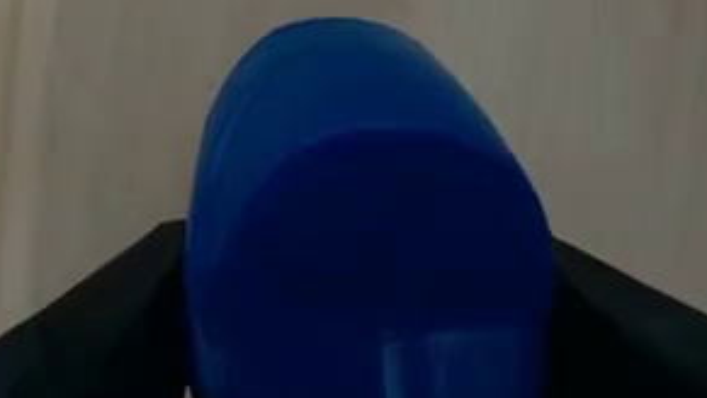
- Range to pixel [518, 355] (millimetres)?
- 87 mm
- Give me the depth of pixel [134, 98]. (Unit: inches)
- 6.7 in
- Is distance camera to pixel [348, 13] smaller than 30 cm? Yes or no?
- yes
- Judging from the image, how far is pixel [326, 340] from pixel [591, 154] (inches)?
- 4.3 in
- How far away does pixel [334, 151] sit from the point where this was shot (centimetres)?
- 8.0 cm
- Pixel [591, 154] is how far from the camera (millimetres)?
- 174 mm
